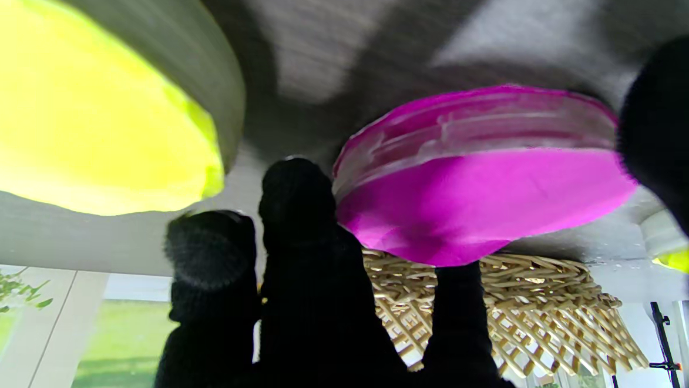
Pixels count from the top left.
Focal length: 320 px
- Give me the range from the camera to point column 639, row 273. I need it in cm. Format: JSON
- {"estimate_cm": 33.0}
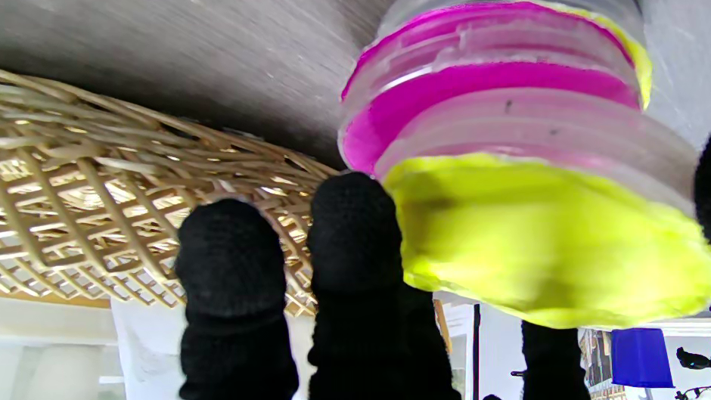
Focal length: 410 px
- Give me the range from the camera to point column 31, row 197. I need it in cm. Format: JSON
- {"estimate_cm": 14.8}
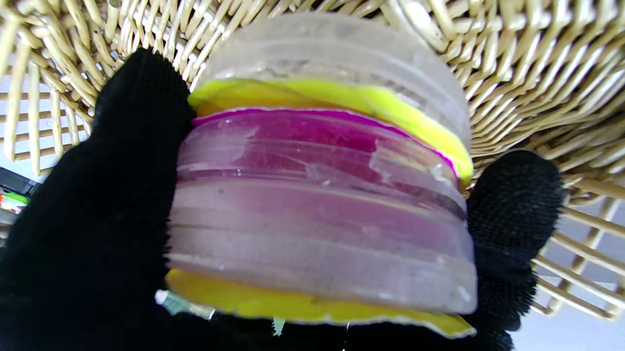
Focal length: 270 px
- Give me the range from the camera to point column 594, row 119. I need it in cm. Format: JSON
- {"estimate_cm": 8.8}
